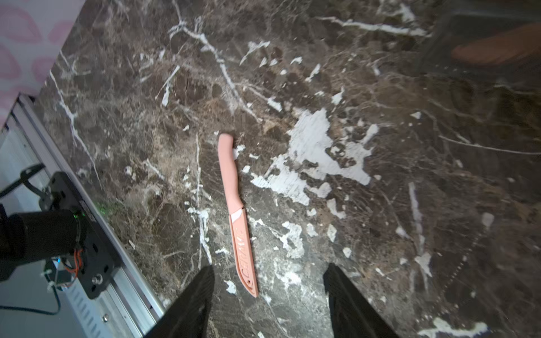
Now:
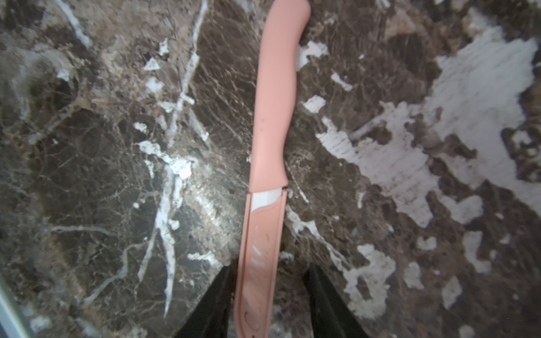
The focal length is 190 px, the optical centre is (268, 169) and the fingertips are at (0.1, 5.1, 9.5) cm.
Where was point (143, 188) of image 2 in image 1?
[192, 228]
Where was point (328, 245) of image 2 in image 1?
[269, 228]
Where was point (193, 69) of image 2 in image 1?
[200, 173]
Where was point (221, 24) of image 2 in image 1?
[205, 153]
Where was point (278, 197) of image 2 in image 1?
[241, 213]
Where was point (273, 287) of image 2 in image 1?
[251, 254]
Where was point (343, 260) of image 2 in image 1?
[278, 233]
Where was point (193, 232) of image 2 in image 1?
[214, 240]
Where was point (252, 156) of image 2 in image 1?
[226, 200]
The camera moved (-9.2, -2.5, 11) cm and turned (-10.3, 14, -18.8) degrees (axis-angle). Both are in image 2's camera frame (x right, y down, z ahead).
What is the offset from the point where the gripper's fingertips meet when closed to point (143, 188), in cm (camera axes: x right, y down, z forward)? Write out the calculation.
Match in image 1: (192, 228)
Lens distortion: small, but non-square pixels can throw off triangulation
Depth: about 10.1 cm
Right of the camera = (x - centre x) * depth / focal length = (143 - 268) * 10.1 / 190 = -6.6 cm
Down from the camera = (y - centre y) * depth / focal length = (188 - 169) * 10.1 / 190 = 1.0 cm
From the fingertips = (right, down, depth) - fingertips = (-6.6, 1.0, 10.1) - (0.1, 5.1, 9.5) = (-6.7, -4.1, 0.6) cm
Would the fingertips close on that exact spot? no
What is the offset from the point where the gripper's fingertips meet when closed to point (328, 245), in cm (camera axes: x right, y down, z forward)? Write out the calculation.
Match in image 1: (269, 228)
Lens distortion: small
Without the rotation = (269, 228) rotated by (10.3, -14, 18.8) degrees = (209, 184)
Shift in x = 209 - 328 = -119 px
Pixels from centre = 209 - 268 = -59 px
Depth = (focal length * move right - pixels from centre * move ahead) / shift = (190 * (-9.2) - (-59) * 11) / (-119) = (-1748 - (-649)) / (-119) = -1099 / (-119) = 9.2 cm
Right of the camera: about 2.9 cm
Down from the camera: about 3.5 cm
From the fingertips = (right, down, depth) - fingertips = (2.9, 3.5, 9.2) - (0.1, 5.1, 9.5) = (2.8, -1.6, -0.3) cm
Would the fingertips close on that exact spot? maybe
